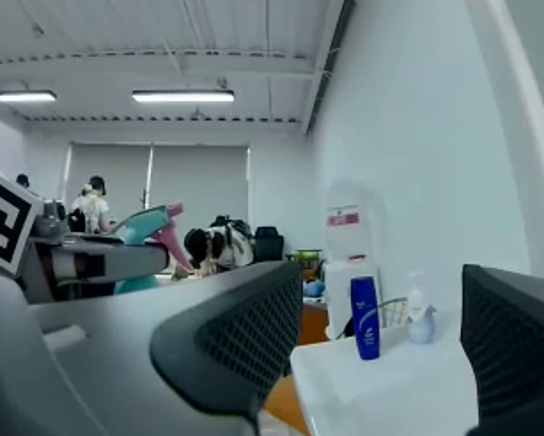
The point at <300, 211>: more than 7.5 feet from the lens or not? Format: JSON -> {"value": true}
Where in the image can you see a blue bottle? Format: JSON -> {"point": [365, 319]}
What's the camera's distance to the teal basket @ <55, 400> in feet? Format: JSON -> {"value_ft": null}
